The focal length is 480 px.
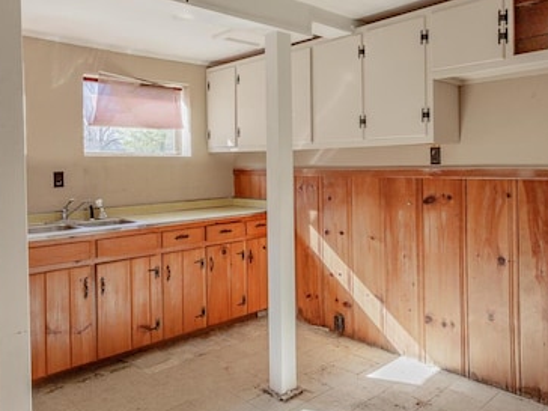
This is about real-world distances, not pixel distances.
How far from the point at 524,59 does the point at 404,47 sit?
713 millimetres

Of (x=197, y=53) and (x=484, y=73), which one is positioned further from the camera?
(x=197, y=53)

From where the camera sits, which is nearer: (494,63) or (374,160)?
(494,63)

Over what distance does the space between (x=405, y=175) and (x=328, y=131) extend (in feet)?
1.96

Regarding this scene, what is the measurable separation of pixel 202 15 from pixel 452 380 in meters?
2.57

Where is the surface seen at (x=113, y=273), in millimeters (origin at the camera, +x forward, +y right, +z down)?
(3184, -1053, 436)

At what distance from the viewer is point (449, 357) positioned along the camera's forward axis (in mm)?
3090

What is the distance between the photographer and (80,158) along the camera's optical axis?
3.59m

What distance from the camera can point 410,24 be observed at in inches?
107

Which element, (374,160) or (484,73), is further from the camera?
(374,160)

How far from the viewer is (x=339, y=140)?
320 centimetres

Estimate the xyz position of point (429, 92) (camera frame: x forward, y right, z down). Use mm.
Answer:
(2673, 895, -652)

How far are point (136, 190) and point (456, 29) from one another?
8.85 ft

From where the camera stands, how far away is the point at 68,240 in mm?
2958

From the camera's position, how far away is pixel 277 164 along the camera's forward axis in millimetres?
2743

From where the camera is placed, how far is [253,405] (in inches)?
108

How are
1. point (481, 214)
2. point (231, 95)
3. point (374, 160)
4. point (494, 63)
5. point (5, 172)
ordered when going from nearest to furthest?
1. point (5, 172)
2. point (494, 63)
3. point (481, 214)
4. point (374, 160)
5. point (231, 95)

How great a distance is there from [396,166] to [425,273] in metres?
0.73

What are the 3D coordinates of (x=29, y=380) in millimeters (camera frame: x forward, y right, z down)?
(1887, -933, 659)

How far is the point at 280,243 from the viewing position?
2789 mm

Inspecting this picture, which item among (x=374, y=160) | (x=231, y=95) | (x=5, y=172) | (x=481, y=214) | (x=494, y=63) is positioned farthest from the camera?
(x=231, y=95)

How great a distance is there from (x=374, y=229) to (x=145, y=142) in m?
2.05

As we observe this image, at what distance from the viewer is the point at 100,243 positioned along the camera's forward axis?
10.2ft
